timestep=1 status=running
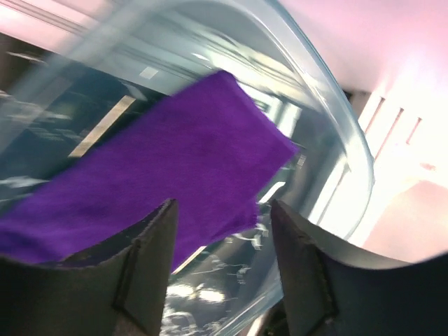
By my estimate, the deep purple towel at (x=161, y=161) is 24.4 centimeters from the camera.
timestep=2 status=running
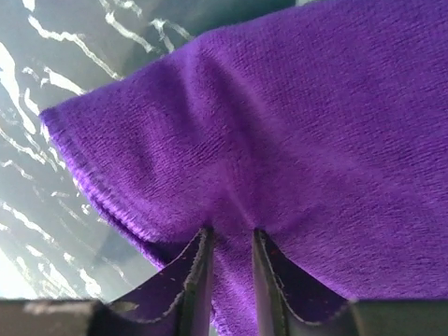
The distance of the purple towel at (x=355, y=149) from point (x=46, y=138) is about 16.5 centimeters.
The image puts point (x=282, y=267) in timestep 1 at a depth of 11.8 centimeters.
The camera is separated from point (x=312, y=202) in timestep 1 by 32.2 centimeters.
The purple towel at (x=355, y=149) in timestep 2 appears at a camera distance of 10.6 centimeters.
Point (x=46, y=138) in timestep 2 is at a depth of 20.2 centimeters.
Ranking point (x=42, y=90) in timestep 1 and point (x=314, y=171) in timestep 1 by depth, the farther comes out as point (x=314, y=171) in timestep 1.
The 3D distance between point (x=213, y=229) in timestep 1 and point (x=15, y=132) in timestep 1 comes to 19.9 centimeters.
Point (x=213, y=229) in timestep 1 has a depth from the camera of 28.4 centimeters.
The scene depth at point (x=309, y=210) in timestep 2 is 12.4 centimeters.
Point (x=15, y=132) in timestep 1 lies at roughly 23.1 centimeters from the camera.
